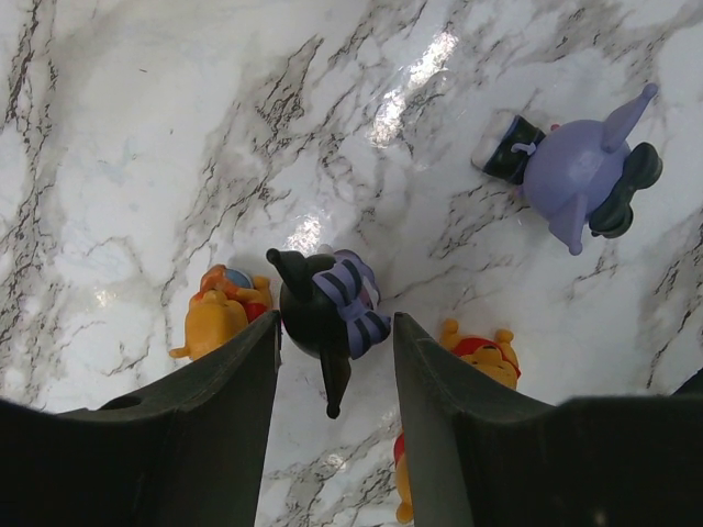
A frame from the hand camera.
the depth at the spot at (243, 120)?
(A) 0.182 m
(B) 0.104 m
(A)
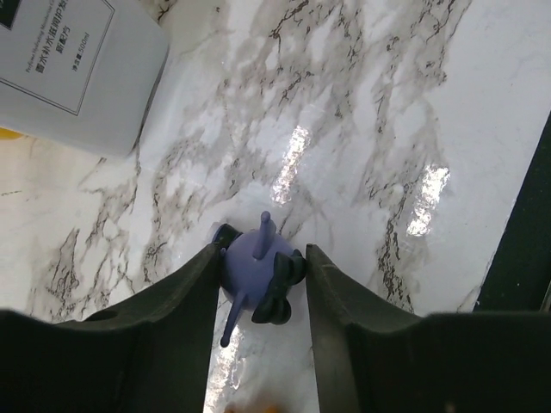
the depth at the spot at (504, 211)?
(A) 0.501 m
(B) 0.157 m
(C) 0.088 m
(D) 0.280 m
(B)
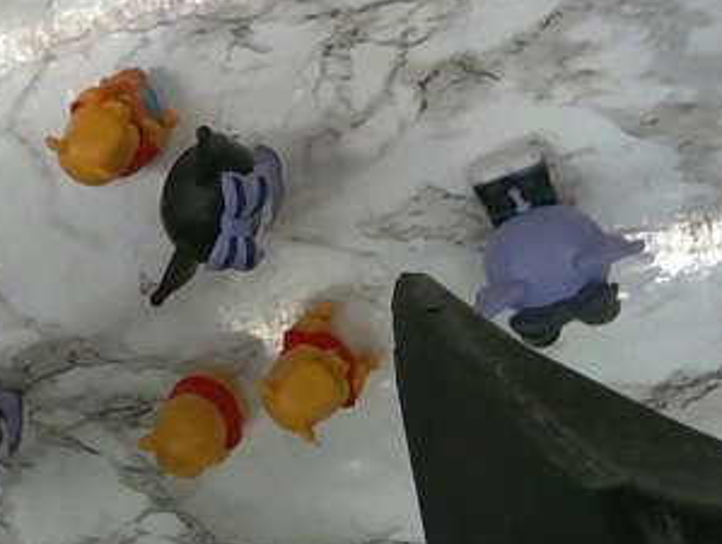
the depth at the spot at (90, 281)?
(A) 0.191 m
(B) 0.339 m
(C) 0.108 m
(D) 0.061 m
(B)
